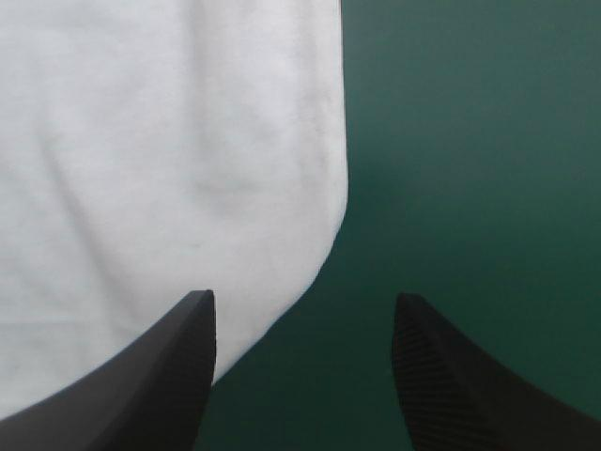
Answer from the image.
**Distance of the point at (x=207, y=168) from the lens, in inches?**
7.1

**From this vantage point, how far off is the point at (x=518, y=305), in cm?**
19.7

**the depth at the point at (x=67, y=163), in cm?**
17.6

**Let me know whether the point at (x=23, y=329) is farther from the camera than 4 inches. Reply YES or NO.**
YES

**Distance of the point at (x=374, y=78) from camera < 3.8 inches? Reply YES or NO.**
NO

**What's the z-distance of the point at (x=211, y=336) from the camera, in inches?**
4.5

